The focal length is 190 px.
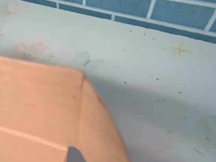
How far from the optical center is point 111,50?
35.8 cm

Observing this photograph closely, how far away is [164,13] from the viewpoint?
1.292 ft

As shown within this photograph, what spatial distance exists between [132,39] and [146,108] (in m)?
0.140

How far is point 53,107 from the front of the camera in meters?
0.070

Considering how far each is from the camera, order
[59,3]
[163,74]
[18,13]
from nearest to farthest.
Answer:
[163,74]
[18,13]
[59,3]

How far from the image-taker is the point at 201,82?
32.9 centimetres

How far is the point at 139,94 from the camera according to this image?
11.87 inches

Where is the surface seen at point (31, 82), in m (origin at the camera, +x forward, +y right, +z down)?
(0.064, -0.027, 0.000)

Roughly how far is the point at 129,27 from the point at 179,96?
159mm

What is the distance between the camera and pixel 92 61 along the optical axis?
336 millimetres

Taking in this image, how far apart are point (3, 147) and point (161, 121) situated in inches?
8.65

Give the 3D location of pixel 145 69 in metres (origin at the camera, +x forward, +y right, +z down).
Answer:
(0.336, 0.053, -0.013)

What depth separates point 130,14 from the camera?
1.347 ft

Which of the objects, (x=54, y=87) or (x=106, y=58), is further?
(x=106, y=58)

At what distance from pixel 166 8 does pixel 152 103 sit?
172 millimetres

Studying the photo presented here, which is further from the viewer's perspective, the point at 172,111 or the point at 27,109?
the point at 172,111

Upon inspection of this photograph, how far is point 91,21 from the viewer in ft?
1.334

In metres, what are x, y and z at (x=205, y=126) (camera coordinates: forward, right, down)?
(0.280, 0.117, 0.057)

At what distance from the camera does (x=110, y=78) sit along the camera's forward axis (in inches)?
12.42

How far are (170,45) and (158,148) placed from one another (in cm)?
18.4

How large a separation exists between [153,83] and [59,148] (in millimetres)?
246

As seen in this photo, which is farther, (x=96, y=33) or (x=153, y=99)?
(x=96, y=33)

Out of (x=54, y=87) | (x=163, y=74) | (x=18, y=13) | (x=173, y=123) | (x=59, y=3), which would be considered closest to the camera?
(x=54, y=87)
